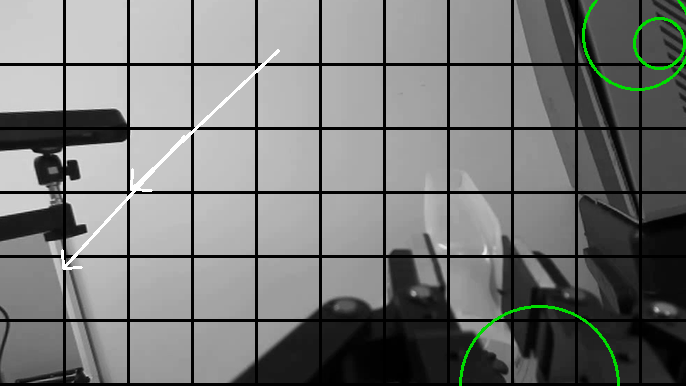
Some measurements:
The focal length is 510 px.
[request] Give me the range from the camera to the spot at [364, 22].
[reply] About 1.089 metres.
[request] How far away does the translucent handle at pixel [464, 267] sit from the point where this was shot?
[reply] About 0.172 metres.
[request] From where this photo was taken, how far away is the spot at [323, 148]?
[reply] About 1.165 metres.
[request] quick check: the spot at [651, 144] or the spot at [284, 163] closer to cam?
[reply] The spot at [651, 144].
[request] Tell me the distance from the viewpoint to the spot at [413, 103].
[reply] About 1.098 metres.
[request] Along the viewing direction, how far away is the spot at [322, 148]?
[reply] About 1.164 metres.
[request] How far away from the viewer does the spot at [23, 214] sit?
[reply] About 0.572 metres.
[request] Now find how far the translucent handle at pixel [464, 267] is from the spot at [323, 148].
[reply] About 1.004 metres.
